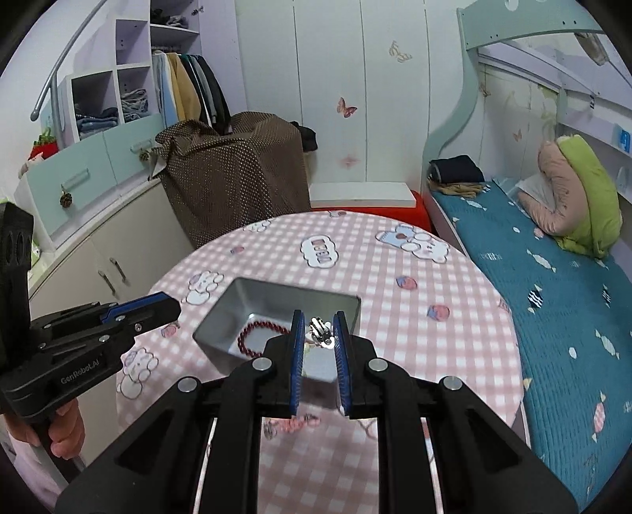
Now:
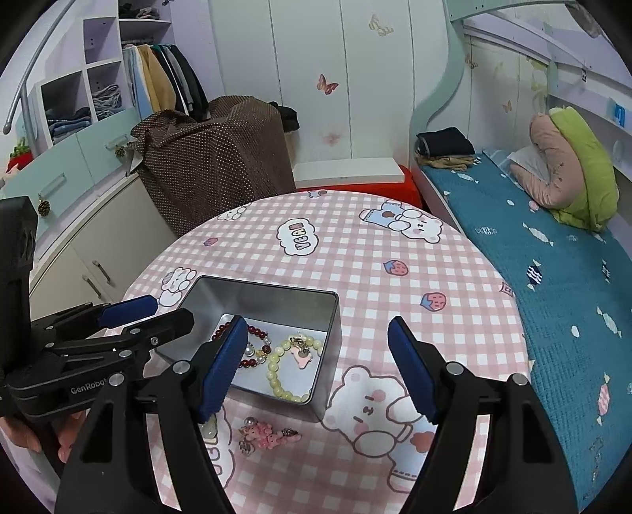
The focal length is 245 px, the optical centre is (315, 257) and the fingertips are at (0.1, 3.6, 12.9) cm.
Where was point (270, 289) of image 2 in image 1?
[299, 292]
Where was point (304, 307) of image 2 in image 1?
[329, 309]
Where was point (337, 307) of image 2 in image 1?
[360, 308]
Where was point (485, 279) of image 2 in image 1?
[485, 296]
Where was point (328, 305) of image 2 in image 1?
[351, 308]
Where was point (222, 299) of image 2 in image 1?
[251, 301]
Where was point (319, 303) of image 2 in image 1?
[343, 305]
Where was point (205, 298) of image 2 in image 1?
[239, 298]
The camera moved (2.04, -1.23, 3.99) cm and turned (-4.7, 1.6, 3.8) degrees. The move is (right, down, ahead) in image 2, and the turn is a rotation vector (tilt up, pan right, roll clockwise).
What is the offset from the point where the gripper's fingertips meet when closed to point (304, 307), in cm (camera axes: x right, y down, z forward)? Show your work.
Same point in image 1: (329, 309)
Lens distortion: small
With the camera's turn undone = (329, 309) rotated by (4.7, -1.6, -3.8) degrees = (325, 287)
Disparity in x = 325 − 304 = 21 px
Pixels from centre = 325 − 315 = 10 px
Depth = (focal length × move right − pixels from centre × move ahead) ÷ disparity = (245 × 2.04 − 10 × 3.99) ÷ 21 = (499.8 − 39.9) ÷ 21 = 459.9 ÷ 21 = 21.9 cm
Right of the camera = (x − centre x) × depth ÷ focal length = (304 − 315) × 21.9 ÷ 245 = -1.0 cm
Down from the camera = (y − centre y) × depth ÷ focal length = (307 − 257) × 21.9 ÷ 245 = 4.5 cm
From the fingertips = (right, down, depth) − fingertips = (-1.0, 4.5, 21.9) − (0.1, 3.6, 12.9) = (-1.1, 0.9, 9.0) cm
Would closing now pinch that exact spot? no
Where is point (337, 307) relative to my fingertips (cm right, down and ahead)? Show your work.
Same point in image 1: (360, 308)
Lens distortion: small
With the camera's turn undone = (360, 308) rotated by (4.7, -1.6, -3.8) degrees = (355, 284)
Disparity in y = 284 − 307 = -23 px
Pixels from centre = 284 − 257 = 27 px
Depth = (focal length × move down − pixels from centre × move ahead) ÷ disparity = (245 × (-1.23) − 27 × 3.99) ÷ (-23) = (-301.35 − 107.73) ÷ (-23) = -409.08 ÷ (-23) = 17.8 cm
Right of the camera = (x − centre x) × depth ÷ focal length = (337 − 315) × 17.8 ÷ 245 = 1.6 cm
Down from the camera = (y − centre y) × depth ÷ focal length = (307 − 257) × 17.8 ÷ 245 = 3.6 cm
From the fingertips = (right, down, depth) − fingertips = (1.6, 3.6, 17.8) − (0.1, 3.6, 12.9) = (1.5, 0.0, 4.9) cm
Would closing now pinch that exact spot? no
